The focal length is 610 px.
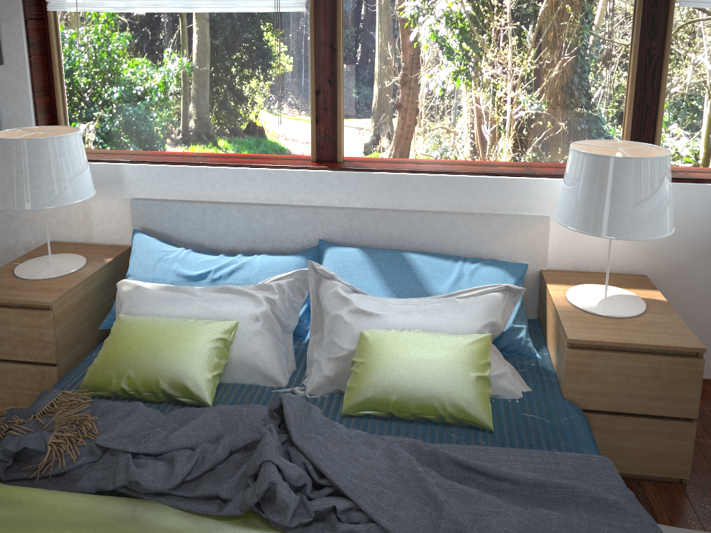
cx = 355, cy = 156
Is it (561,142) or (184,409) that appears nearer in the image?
(184,409)

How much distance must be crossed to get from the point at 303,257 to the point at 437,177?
667 mm

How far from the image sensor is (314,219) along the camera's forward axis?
2.68 meters

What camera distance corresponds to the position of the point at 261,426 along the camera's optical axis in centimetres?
169

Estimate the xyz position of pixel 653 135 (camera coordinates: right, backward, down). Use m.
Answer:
(1.26, -2.56, -0.09)

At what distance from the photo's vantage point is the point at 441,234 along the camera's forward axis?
103 inches

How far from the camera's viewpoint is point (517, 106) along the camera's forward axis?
2626 millimetres

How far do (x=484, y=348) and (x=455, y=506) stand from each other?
26.7 inches

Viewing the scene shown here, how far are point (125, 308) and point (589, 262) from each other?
6.23 feet

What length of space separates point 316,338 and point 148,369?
0.58 m

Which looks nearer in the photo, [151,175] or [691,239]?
[691,239]

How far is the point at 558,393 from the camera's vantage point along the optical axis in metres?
2.07

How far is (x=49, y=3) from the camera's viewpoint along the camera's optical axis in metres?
2.81

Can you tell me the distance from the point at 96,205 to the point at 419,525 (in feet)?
6.98

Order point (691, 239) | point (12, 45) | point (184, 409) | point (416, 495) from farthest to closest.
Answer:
1. point (12, 45)
2. point (691, 239)
3. point (184, 409)
4. point (416, 495)

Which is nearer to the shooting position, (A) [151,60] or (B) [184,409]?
(B) [184,409]

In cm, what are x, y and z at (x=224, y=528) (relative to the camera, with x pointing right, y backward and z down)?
(-31, -141, 87)

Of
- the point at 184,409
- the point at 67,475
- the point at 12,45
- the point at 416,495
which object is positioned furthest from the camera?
the point at 12,45

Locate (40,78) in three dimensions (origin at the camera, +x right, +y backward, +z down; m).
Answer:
(-1.48, -2.85, -0.37)

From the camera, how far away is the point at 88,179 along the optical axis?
2.53 metres

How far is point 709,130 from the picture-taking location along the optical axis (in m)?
2.53

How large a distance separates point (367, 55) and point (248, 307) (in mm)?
1186

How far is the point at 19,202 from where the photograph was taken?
2.34 metres
